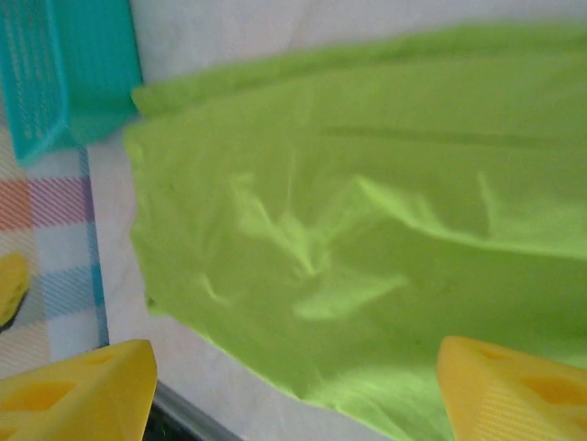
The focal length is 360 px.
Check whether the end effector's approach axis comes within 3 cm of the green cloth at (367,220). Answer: no
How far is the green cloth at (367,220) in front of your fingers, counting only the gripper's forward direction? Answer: roughly 13.8 cm
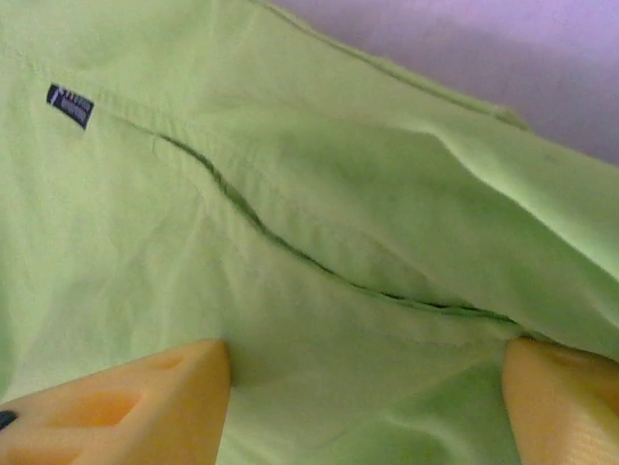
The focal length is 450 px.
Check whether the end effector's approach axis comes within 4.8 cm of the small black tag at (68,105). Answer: no
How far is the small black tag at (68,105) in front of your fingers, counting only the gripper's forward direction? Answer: roughly 6.6 cm
